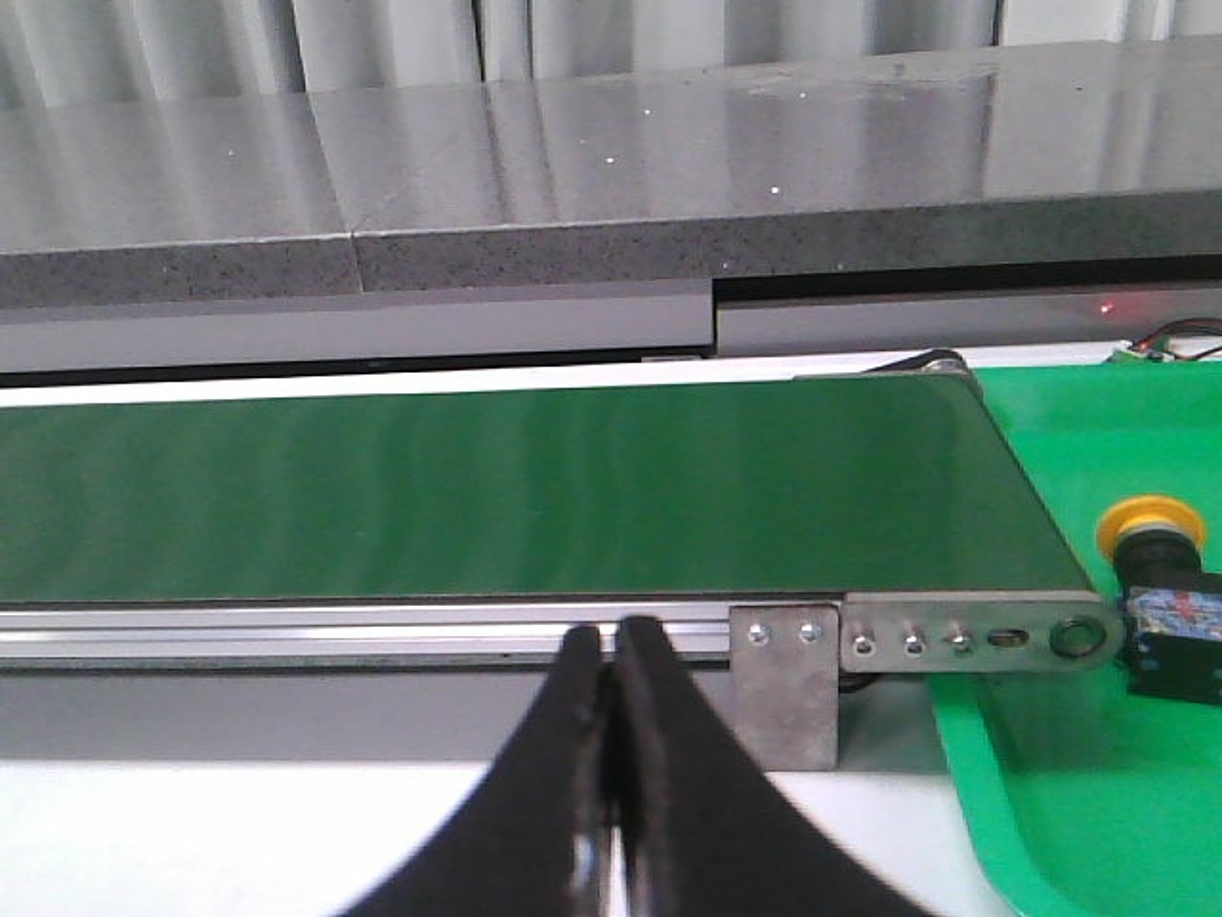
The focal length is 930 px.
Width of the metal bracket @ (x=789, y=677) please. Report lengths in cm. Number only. 3
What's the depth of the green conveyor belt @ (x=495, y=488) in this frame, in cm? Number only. 35
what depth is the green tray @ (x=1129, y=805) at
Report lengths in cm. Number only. 28
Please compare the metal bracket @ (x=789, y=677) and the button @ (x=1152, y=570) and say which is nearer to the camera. metal bracket
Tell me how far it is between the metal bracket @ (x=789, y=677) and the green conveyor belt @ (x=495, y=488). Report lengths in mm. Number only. 129
